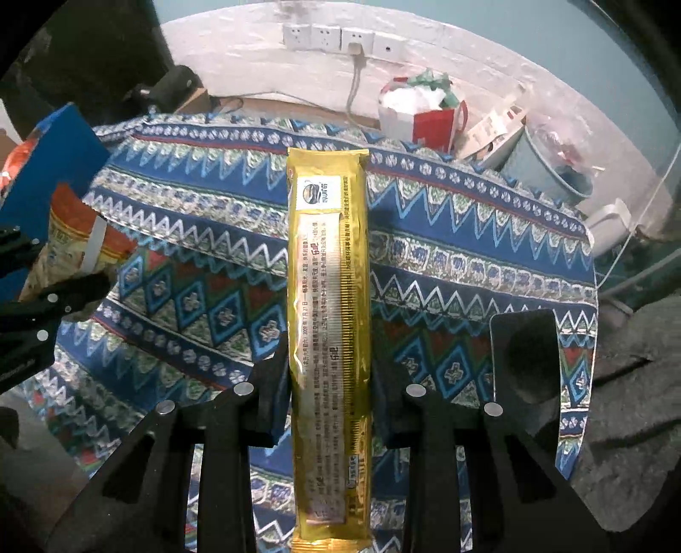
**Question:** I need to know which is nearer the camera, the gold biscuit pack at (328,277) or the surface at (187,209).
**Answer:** the gold biscuit pack at (328,277)

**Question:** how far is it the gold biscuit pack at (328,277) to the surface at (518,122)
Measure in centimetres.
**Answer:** 66.3 cm

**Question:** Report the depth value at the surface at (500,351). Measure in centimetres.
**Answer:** 17.0 cm

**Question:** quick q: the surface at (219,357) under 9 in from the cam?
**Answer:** yes

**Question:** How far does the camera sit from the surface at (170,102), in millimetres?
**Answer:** 626 mm

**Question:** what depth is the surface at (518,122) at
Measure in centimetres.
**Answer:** 42.4 cm

